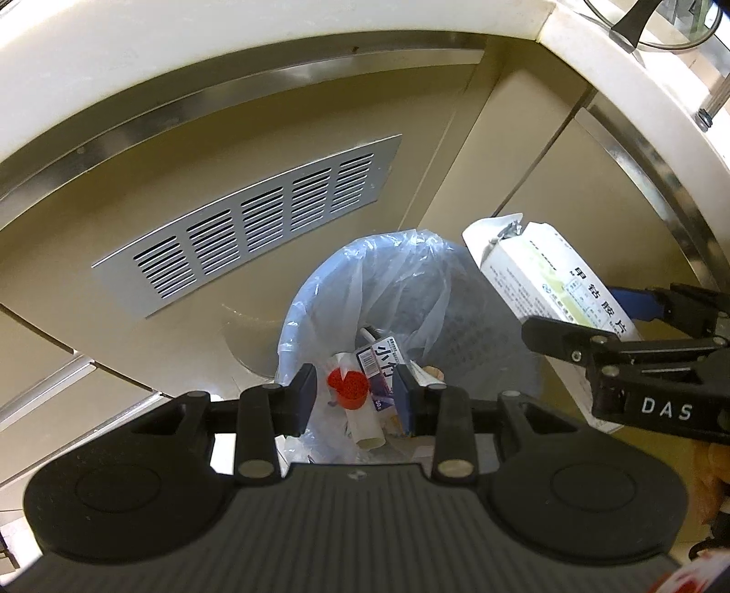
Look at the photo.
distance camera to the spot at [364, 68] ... 15.5 centimeters
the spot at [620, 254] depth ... 21.9 centimeters
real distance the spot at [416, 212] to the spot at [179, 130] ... 31.0 centimeters
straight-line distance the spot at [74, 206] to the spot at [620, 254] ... 36.5 centimeters
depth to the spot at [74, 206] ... 11.3 centimeters
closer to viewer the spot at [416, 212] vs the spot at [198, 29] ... the spot at [198, 29]
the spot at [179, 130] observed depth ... 12.4 centimeters
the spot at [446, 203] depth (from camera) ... 37.7 centimeters
